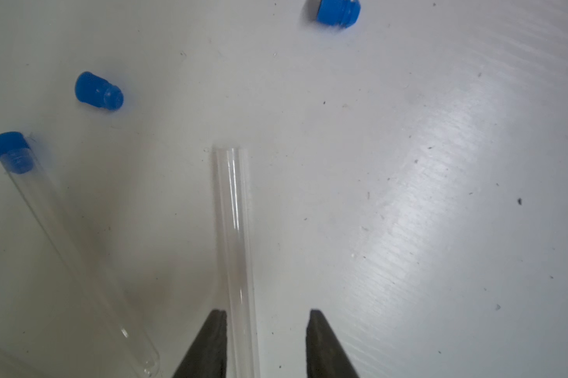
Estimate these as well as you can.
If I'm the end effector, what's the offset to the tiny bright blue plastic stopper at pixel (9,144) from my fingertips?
15 cm to the left, 4 cm up and 8 cm forward in the gripper frame.

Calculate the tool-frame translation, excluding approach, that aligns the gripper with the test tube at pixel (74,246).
To line the gripper up with the test tube at pixel (74,246) in its own frame, it should move 12 cm to the left and 2 cm down.

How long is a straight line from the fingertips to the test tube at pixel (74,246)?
14 cm in a straight line.

